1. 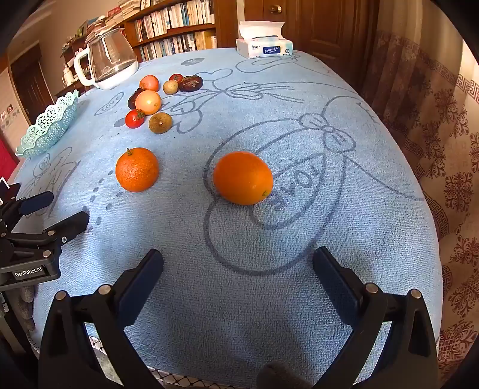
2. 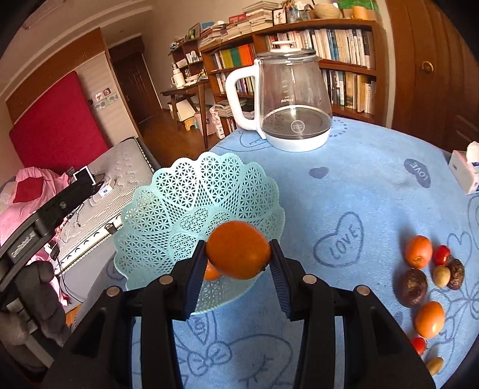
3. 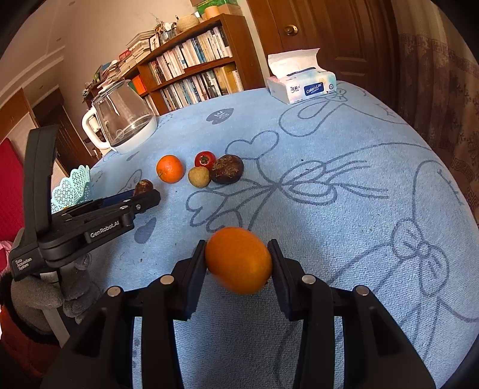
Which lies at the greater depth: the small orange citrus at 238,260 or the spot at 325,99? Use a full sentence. Comparing the spot at 325,99 and the small orange citrus at 238,260, the more distant object is the spot at 325,99.
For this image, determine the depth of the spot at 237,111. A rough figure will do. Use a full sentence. The spot at 237,111 is at a depth of 0.35 meters.
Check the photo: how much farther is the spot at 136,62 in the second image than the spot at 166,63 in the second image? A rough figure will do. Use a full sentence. Along the optical axis, the spot at 136,62 in the second image is offset behind the spot at 166,63 in the second image by 0.71 meters.
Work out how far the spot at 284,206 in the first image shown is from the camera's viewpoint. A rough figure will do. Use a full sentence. The distance from the camera to the spot at 284,206 in the first image shown is 0.13 meters.
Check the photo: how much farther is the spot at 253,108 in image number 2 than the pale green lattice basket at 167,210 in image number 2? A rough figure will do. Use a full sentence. How much farther the spot at 253,108 in image number 2 is than the pale green lattice basket at 167,210 in image number 2 from the camera: 1.35 meters.
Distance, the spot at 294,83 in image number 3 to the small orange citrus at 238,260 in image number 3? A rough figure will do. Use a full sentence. The straight-line distance between the spot at 294,83 in image number 3 and the small orange citrus at 238,260 in image number 3 is 0.33 meters.
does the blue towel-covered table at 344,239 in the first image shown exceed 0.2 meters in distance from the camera no
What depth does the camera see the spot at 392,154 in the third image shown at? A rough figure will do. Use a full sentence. Measured from the camera, the spot at 392,154 in the third image shown is 0.16 meters away.
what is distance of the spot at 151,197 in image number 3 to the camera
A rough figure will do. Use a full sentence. The distance from the camera to the spot at 151,197 in image number 3 is 0.19 meters.
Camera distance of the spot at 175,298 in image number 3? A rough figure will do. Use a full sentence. The spot at 175,298 in image number 3 has a depth from the camera of 0.07 meters.
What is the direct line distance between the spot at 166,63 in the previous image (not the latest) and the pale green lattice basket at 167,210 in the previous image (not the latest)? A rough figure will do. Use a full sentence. Measured in 3D, the distance from the spot at 166,63 in the previous image (not the latest) to the pale green lattice basket at 167,210 in the previous image (not the latest) is 4.05 meters.
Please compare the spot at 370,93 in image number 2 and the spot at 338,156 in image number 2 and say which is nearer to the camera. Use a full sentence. Comparing how far the spot at 370,93 in image number 2 and the spot at 338,156 in image number 2 are from the camera, the nearer is the spot at 338,156 in image number 2.
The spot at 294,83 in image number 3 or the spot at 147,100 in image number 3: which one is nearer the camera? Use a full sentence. Of the spot at 294,83 in image number 3 and the spot at 147,100 in image number 3, the camera is closer to the spot at 294,83 in image number 3.
